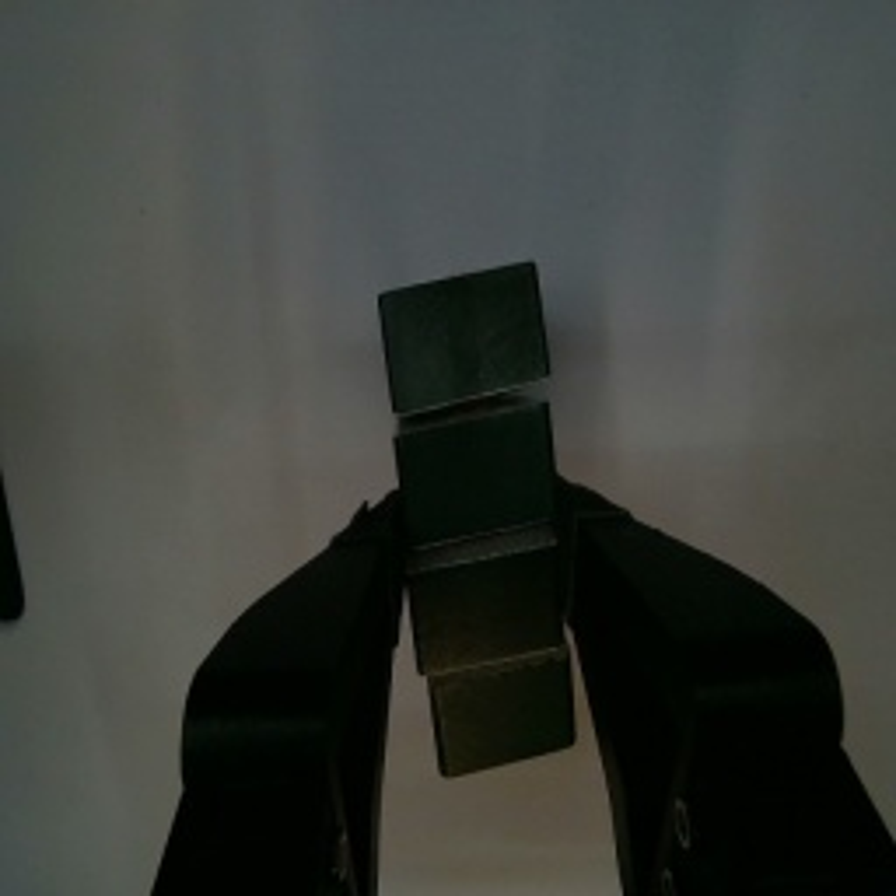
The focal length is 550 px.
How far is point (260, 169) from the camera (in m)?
0.17
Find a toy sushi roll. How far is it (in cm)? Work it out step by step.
Pixel: (467, 351)
Endpoints: (386, 355), (543, 323)
Size in the image = sqrt((543 - 386)^2 + (355 - 323)^2) = 160 px
Physical size ≈ 3.5 cm
Depth = focal length * physical size / size in the image = 550 * 3.5 / 160 = 12.0 cm
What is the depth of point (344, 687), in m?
0.08
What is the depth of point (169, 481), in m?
0.19
